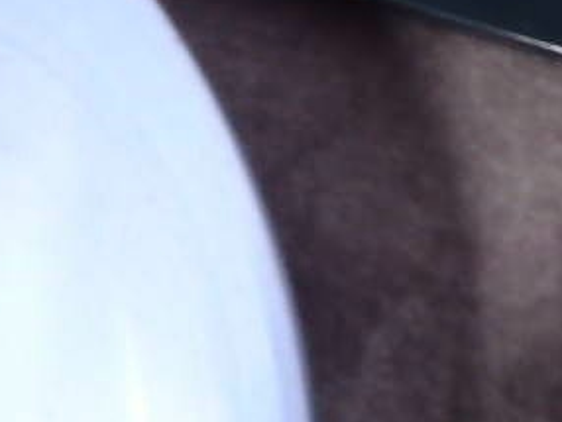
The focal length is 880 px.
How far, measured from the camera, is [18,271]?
0.154 m

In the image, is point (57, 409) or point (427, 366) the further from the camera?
point (57, 409)

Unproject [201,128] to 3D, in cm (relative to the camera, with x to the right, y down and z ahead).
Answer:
(-1.2, -1.2, 13.1)

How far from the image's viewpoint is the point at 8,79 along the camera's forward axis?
15.0 cm

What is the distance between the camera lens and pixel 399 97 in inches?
4.82

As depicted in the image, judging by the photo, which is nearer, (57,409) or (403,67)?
(403,67)

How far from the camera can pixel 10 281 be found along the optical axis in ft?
0.508

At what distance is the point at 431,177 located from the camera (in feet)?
0.397

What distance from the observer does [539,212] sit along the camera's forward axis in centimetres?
11.5

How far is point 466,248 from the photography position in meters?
0.119

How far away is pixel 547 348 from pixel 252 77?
0.188 feet

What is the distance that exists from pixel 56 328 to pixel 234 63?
55mm

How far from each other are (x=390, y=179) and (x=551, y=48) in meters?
0.027

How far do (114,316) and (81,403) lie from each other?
0.057ft

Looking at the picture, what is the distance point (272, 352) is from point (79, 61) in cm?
5.6

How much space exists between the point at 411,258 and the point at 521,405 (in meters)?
0.025

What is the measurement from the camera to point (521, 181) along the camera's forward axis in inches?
4.54

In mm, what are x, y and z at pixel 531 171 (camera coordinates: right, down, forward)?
(32, -5, 115)

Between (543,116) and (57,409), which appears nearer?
(543,116)

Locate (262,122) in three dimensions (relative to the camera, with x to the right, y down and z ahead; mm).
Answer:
(-3, -13, 132)

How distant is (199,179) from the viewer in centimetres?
13.3
